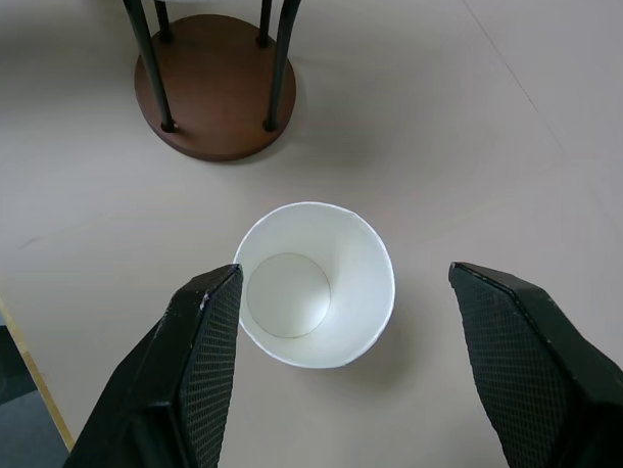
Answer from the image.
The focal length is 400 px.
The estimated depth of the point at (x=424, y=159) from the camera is 30.2 cm.
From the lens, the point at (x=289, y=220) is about 20.6 cm away.
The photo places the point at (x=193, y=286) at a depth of 8.1 cm.
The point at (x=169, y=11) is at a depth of 28.0 cm.
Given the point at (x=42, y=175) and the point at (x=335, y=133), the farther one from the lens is the point at (x=335, y=133).
